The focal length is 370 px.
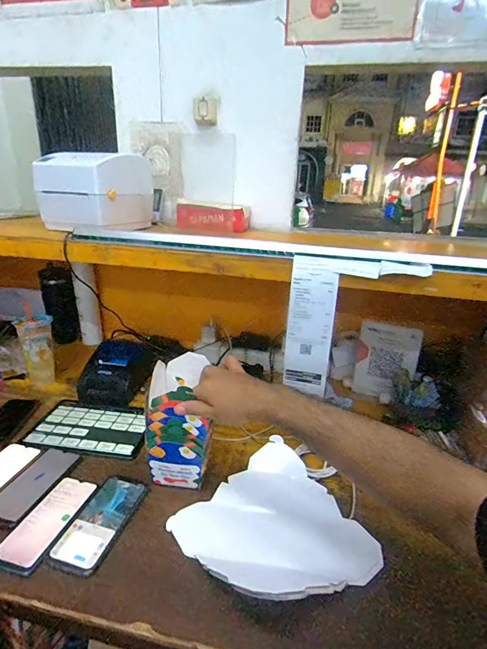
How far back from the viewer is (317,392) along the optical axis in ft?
2.26

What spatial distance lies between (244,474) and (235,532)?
9.6 centimetres

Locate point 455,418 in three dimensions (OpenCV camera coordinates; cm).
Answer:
(44.5, 19.7, 77.3)

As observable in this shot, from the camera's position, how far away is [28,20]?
974 millimetres

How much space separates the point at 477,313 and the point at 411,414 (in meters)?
0.26

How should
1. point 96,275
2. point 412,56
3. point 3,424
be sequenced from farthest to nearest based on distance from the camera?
1. point 96,275
2. point 412,56
3. point 3,424

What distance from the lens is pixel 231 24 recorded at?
2.928 feet

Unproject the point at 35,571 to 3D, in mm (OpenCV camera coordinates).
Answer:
(-287, 340, 507)

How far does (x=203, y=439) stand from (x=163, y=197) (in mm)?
715

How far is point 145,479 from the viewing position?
2.193 ft

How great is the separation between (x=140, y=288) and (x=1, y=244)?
1.404ft

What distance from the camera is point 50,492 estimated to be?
2.086ft

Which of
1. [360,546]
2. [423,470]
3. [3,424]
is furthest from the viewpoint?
[3,424]

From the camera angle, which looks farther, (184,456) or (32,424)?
(32,424)

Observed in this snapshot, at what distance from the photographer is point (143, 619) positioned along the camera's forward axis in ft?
1.56

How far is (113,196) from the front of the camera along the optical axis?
782 mm

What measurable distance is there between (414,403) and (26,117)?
247.5cm

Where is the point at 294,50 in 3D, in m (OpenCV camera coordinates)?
(0.119, -0.644, 0.866)

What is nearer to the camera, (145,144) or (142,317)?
(145,144)

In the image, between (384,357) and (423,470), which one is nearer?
(423,470)

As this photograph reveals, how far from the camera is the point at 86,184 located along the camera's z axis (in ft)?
2.48

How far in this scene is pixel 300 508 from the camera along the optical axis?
0.62m

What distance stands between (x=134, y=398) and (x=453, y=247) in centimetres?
87.1
